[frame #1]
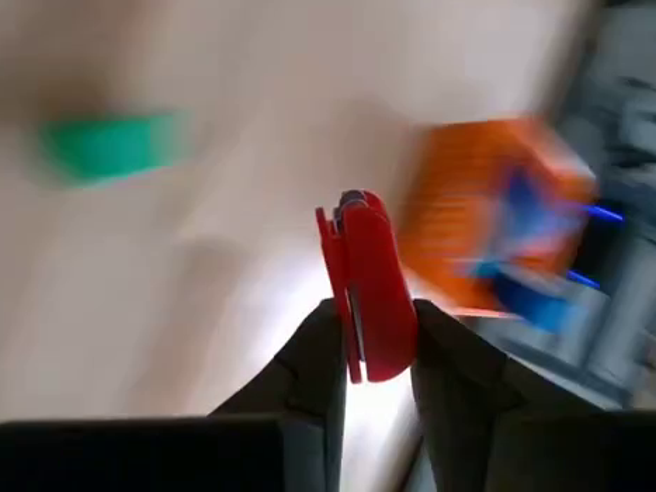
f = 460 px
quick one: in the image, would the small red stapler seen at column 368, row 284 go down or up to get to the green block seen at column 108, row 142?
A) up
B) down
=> A
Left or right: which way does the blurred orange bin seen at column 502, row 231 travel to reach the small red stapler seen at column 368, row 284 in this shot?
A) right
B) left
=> B
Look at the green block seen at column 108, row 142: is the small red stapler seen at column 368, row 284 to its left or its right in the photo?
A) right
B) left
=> A
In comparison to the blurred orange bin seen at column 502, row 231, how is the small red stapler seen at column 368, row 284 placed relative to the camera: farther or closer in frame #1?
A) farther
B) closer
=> B
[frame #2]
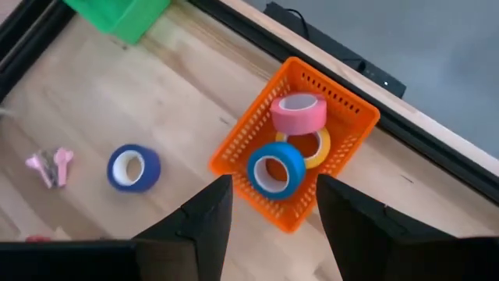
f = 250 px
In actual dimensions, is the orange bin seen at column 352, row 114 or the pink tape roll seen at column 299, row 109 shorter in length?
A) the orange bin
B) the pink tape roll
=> B
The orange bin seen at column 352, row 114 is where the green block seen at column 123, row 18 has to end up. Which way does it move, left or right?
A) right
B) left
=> A
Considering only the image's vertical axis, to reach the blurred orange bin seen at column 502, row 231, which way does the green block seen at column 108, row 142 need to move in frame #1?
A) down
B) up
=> A
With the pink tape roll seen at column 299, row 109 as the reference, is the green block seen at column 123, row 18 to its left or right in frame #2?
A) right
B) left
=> B
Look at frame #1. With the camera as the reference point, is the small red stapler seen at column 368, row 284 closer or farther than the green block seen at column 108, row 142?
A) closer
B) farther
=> A
